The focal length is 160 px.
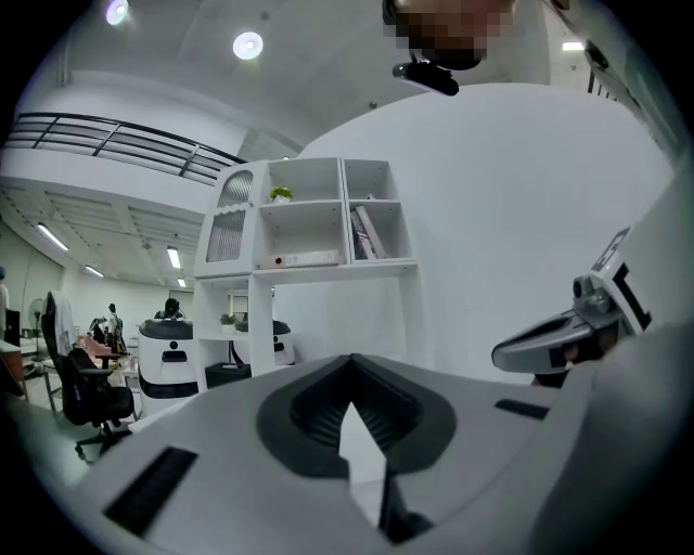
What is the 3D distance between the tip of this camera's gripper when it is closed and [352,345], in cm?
113.5

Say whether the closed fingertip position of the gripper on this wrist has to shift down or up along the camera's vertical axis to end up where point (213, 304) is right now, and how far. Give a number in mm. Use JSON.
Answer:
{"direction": "down", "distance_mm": 62}

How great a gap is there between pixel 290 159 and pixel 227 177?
360mm

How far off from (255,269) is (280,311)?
1.410 metres

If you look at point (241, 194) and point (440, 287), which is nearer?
point (241, 194)

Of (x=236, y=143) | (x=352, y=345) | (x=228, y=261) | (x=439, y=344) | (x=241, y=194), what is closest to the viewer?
(x=228, y=261)

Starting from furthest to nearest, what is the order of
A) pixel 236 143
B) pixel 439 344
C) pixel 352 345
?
pixel 236 143, pixel 352 345, pixel 439 344

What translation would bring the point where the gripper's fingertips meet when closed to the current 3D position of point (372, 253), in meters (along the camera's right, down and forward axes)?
(0.088, -0.162, 0.580)

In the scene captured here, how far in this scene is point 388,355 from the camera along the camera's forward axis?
97.3 centimetres

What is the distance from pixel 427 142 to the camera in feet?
3.099

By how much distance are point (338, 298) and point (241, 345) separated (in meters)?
0.956

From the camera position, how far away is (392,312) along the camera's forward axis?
100.5cm

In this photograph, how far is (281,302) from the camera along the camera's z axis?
1.881m

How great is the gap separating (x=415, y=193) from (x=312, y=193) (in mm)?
682

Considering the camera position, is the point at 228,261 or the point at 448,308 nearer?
the point at 228,261

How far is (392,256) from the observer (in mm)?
910

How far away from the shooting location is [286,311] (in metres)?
1.780

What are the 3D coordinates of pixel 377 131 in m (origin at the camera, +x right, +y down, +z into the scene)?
(0.274, -1.443, 1.281)

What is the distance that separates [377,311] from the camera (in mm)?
1071

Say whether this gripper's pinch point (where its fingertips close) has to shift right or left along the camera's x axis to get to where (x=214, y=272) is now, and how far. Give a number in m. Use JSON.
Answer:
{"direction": "left", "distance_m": 0.574}

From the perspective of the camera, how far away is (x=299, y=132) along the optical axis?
3069 mm

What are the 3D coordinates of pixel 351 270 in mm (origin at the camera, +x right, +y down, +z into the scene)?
(9, -34, 688)

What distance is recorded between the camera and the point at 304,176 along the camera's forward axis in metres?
0.870

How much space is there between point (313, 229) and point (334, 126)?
4071 millimetres

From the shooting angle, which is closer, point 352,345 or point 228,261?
point 228,261

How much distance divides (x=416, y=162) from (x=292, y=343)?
1864 mm

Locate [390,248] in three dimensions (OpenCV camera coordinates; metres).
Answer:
(0.236, -0.172, 0.919)
